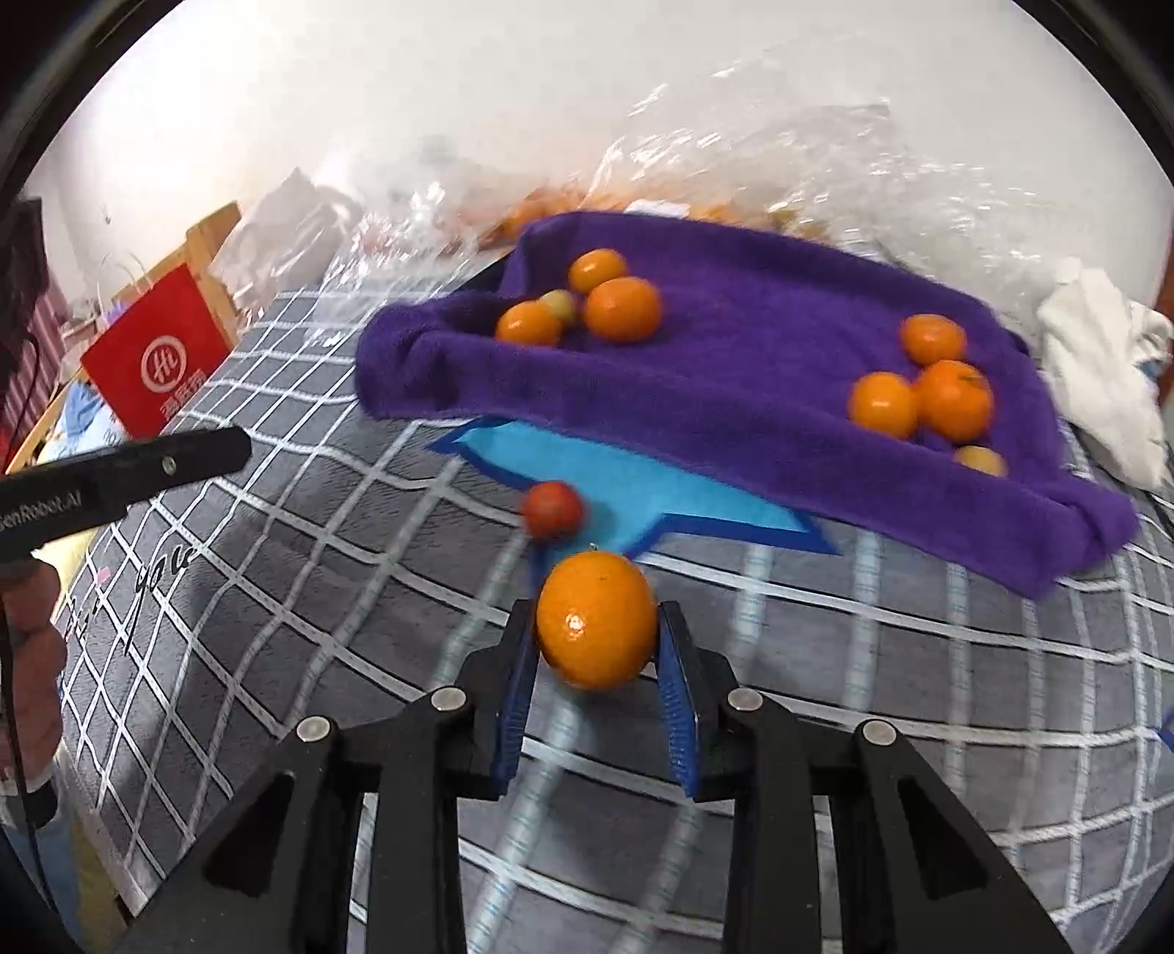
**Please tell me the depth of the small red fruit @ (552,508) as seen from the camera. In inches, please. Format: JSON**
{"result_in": 6.0}

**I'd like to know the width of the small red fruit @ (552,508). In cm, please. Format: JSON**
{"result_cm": 2.1}

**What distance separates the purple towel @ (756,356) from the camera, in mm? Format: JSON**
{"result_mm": 219}

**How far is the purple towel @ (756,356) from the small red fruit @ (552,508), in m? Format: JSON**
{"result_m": 0.142}

